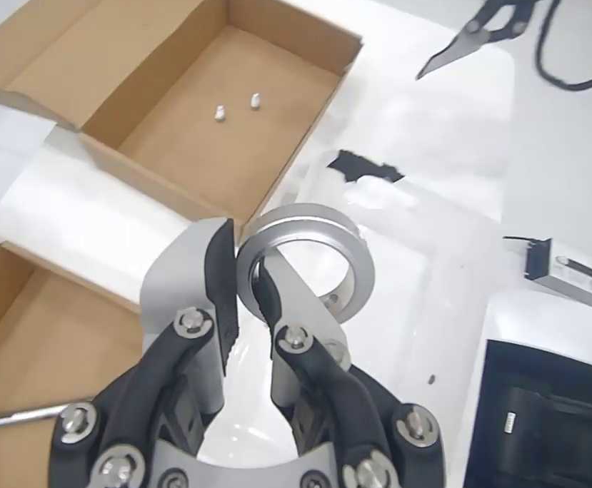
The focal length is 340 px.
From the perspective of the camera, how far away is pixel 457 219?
49.0 cm

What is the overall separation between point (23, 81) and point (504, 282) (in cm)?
119.9

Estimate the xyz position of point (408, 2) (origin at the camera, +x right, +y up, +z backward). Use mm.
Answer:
(494, 1061, -1580)

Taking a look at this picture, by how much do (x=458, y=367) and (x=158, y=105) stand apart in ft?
1.64

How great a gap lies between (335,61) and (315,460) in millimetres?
541

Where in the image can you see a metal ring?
[308, 251]

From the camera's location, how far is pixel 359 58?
0.55 metres

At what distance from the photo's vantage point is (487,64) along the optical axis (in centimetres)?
60.3

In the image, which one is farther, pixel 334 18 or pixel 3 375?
pixel 334 18

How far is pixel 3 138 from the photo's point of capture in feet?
3.24

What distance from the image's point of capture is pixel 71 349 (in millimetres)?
318

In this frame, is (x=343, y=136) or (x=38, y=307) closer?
(x=38, y=307)

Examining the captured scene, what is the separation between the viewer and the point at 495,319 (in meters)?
0.76

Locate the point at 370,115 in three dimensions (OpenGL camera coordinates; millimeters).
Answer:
(105, 185, -519)

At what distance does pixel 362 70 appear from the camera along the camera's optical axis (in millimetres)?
546

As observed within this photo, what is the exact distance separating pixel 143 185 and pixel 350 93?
1.095ft

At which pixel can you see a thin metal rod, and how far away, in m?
(11, 418), 0.279 m

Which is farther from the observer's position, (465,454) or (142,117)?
(142,117)

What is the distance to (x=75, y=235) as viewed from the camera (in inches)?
14.34
